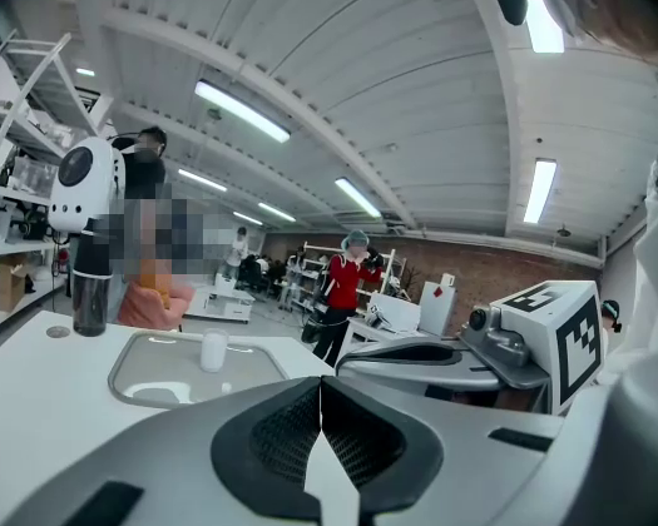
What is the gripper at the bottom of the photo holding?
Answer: Nothing.
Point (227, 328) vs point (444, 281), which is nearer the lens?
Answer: point (227, 328)
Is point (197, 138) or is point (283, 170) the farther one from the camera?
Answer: point (283, 170)
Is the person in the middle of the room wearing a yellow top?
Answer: No, it's red.
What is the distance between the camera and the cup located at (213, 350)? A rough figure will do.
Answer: about 0.3 m
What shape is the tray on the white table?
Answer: It is roughly rectangular with rounded corners.
